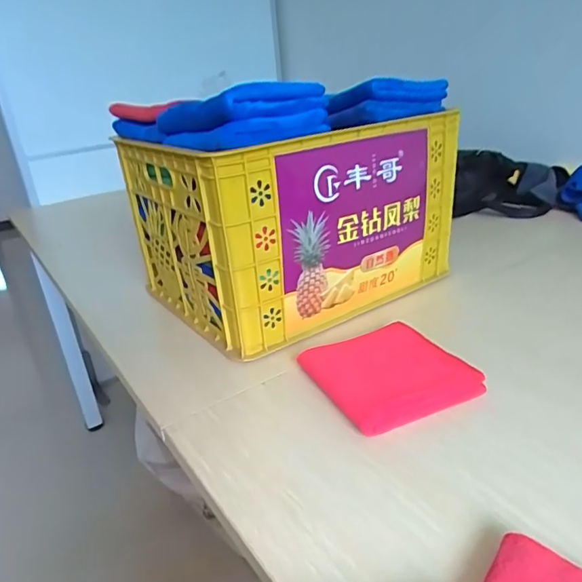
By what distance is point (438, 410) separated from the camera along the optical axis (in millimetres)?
558

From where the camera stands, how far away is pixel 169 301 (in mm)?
924

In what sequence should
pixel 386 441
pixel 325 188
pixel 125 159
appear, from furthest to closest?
pixel 125 159 → pixel 325 188 → pixel 386 441

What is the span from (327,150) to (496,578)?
0.54m

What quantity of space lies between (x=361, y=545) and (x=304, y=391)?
223 millimetres

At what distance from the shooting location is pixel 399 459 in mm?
497

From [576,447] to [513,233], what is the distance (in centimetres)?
83.4

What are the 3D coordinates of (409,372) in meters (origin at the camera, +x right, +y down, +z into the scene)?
(0.146, 0.100, 0.601)

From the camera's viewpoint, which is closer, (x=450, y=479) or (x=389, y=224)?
(x=450, y=479)

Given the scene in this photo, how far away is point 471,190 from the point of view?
1.47 meters

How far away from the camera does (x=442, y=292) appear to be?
2.865ft

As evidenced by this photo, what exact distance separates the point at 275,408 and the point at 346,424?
0.09 metres

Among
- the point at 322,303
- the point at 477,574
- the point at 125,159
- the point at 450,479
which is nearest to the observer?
the point at 477,574

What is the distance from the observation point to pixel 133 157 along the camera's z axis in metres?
0.86

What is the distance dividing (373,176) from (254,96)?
219 mm

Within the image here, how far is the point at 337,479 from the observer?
477mm

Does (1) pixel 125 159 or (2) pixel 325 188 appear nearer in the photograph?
(2) pixel 325 188

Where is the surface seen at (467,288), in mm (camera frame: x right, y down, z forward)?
(307, -4, 853)

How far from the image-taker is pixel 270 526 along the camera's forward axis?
0.44m

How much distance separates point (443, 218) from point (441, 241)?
4.5cm

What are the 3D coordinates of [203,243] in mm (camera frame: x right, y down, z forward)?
(-126, -68, 702)

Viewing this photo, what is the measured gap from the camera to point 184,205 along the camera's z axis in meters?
0.73

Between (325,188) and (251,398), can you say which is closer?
(251,398)
